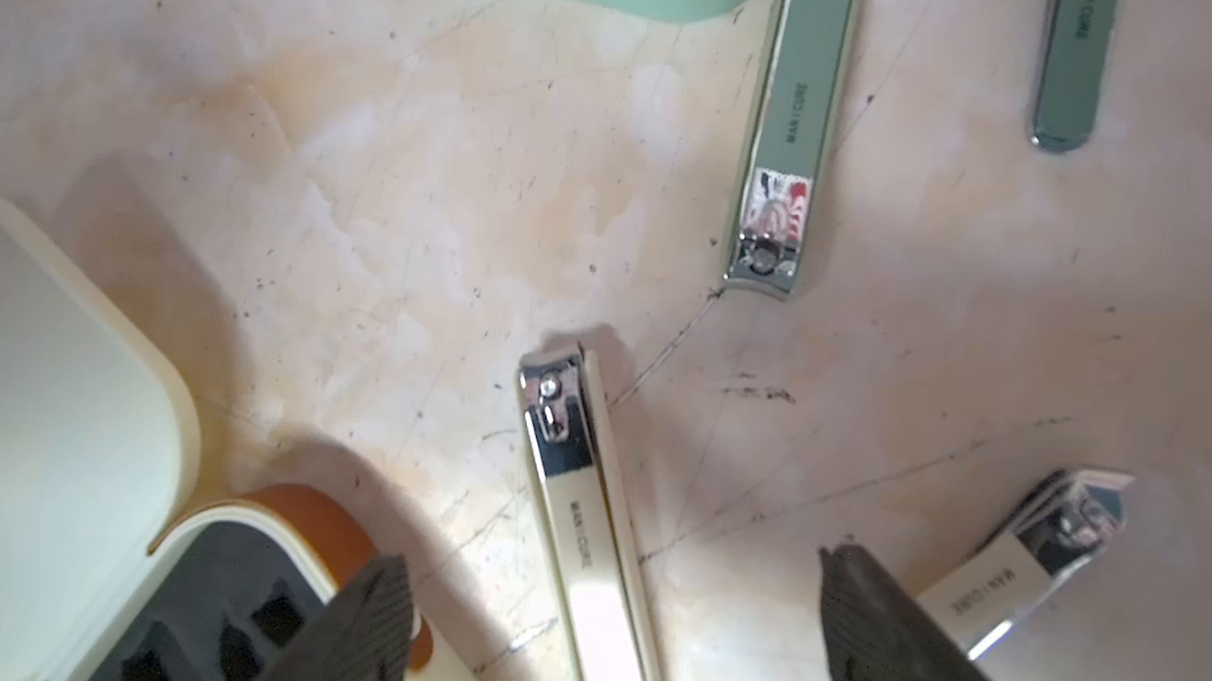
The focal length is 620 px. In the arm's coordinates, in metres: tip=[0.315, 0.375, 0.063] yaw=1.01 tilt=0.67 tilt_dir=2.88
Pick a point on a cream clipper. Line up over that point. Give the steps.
Cream clipper: at (594, 573)
Going straight down, the gripper lands at: (652, 533)
Gap right in the picture ≈ -0.012 m
Gap up in the picture ≈ -0.009 m
Picture right, in the arm's axes = (cos(yaw), sin(yaw)) = (cos(1.01), sin(1.01)) = (0.532, 0.847)
Picture up, in the arm's axes = (-sin(yaw), cos(yaw)) = (-0.847, 0.532)
Move = gap right × picture right + gap up × picture up = -0.012 × (0.532, 0.847) + (-0.009) × (-0.847, 0.532) = (0.001, -0.015) m
Goal = tip + move = (0.315, 0.375) + (0.001, -0.015) = (0.316, 0.360) m
Length of the move = √(0.001² + (-0.015)²) = 0.015 m
Lined up before moving (within 0.02 m)? 0.015 < 0.02, so yes
